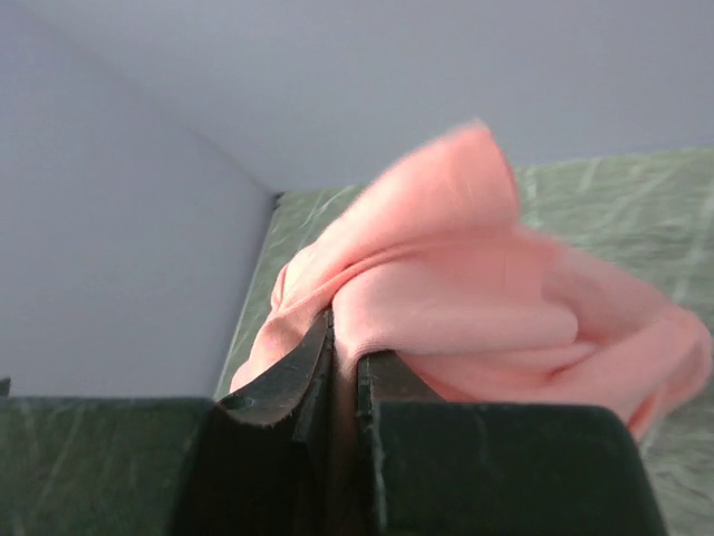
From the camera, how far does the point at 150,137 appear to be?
2.630ft

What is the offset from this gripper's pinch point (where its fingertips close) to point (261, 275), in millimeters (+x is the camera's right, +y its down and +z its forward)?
(-209, 1, 755)

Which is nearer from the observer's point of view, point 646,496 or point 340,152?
point 646,496

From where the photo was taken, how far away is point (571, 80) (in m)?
0.515

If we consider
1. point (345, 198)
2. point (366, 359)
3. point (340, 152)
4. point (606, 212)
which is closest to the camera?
point (366, 359)

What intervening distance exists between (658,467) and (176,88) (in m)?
0.840

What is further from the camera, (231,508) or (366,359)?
(366,359)

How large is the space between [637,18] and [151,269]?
2.628 ft

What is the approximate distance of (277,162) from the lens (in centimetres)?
86.8

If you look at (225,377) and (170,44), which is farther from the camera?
(225,377)

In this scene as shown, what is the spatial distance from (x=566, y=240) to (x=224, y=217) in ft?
2.209

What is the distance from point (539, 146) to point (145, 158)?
0.675m

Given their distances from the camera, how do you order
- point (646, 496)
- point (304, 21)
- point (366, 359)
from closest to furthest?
point (646, 496), point (366, 359), point (304, 21)

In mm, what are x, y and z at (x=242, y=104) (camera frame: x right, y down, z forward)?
(-202, -264, 716)

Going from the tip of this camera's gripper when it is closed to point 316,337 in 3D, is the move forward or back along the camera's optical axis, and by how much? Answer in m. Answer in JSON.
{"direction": "back", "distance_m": 0.034}

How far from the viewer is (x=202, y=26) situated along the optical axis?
57.3 centimetres

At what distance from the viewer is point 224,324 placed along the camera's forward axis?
930mm

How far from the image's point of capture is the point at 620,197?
1.889 feet

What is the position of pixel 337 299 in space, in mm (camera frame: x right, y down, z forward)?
(-9, 10, 132)

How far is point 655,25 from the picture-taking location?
429 millimetres

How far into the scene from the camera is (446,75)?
1.816 feet

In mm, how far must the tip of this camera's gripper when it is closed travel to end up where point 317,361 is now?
52

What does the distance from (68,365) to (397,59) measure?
676 millimetres

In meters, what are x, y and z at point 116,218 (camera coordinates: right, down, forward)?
(-0.430, -0.082, 0.752)

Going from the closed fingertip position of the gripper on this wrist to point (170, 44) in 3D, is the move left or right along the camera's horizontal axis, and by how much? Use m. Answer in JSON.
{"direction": "left", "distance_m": 0.274}

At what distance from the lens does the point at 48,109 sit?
66.9 centimetres

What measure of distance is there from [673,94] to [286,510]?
24.24 inches
